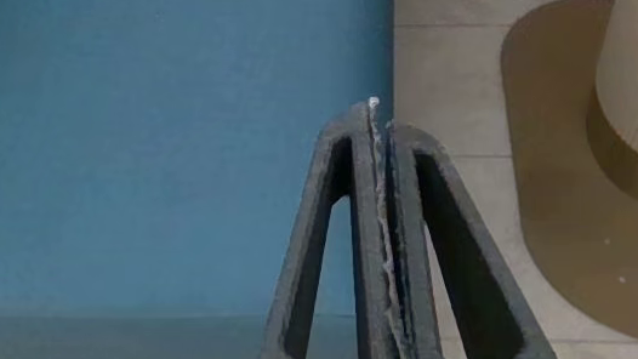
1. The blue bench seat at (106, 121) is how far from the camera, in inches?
27.7 inches
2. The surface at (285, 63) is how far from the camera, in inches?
29.3 inches
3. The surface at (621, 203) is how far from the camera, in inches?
47.8 inches
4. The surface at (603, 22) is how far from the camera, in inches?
57.9 inches
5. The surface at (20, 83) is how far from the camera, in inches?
29.4 inches
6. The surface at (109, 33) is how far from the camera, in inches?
30.9 inches
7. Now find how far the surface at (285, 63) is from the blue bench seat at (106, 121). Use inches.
6.9 inches
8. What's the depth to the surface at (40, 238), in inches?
24.5 inches
